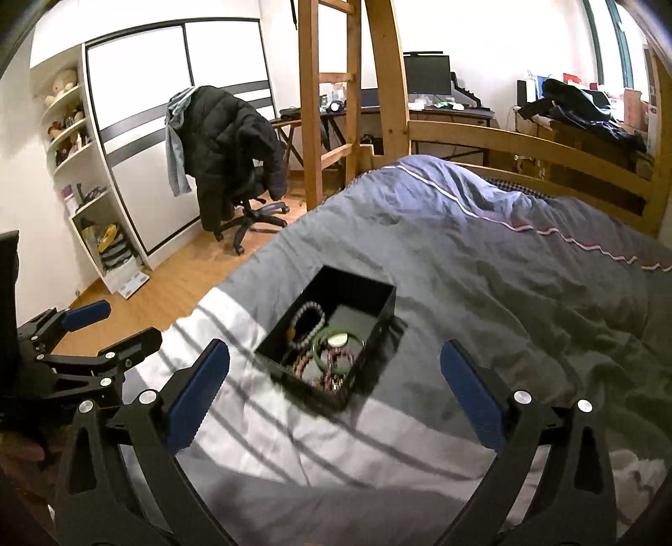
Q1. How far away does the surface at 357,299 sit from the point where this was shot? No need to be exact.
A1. 0.41 m

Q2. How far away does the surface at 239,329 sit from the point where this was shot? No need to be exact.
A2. 0.36 m

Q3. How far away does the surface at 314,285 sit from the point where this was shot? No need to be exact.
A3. 0.38 m

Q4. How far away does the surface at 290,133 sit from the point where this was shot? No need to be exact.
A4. 2.10 m

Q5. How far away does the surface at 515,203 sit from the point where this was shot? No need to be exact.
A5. 0.55 m

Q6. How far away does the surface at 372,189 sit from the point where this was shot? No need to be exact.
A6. 0.55 m

